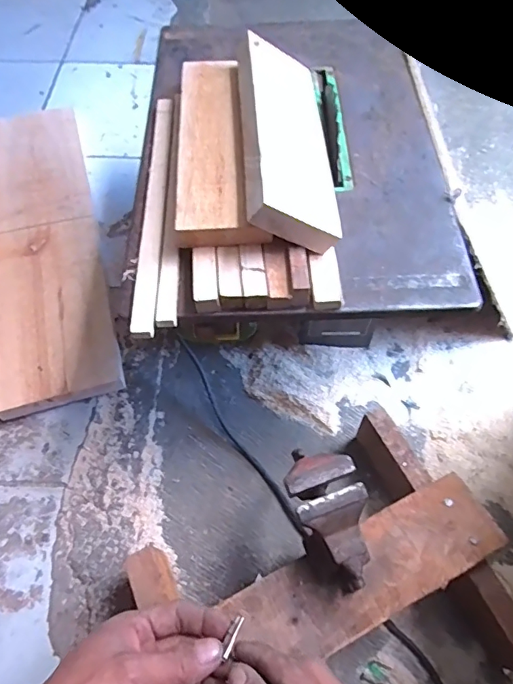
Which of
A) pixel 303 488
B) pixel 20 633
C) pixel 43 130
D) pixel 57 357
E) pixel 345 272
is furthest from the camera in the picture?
pixel 43 130

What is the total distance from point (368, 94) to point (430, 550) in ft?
1.697

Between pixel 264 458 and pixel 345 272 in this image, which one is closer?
pixel 345 272

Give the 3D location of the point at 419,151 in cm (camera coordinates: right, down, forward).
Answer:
(18.2, -21.3, 53.9)

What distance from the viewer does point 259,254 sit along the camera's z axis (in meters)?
0.448

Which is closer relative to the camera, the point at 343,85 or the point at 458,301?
the point at 458,301

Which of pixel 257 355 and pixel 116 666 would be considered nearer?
pixel 116 666

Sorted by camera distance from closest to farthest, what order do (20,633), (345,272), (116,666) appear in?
(116,666)
(345,272)
(20,633)

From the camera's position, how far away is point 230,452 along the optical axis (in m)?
0.623

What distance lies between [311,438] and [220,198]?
1.088ft

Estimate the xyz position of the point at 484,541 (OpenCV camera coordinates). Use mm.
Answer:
(215, 188, 455)

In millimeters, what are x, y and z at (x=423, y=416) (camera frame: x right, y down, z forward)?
(221, 99, 636)

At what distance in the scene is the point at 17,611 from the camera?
20.47 inches

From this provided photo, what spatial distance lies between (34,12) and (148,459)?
111.6 cm

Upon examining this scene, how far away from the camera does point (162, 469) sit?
0.611 meters

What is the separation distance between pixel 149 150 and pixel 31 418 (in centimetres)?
36.7

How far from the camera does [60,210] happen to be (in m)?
0.775

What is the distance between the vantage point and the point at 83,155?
85.3cm

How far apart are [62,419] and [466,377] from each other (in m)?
0.548

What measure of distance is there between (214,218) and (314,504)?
0.264 m

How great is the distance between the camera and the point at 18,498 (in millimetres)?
576

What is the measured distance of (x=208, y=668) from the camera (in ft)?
1.052

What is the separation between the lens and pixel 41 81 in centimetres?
99.6
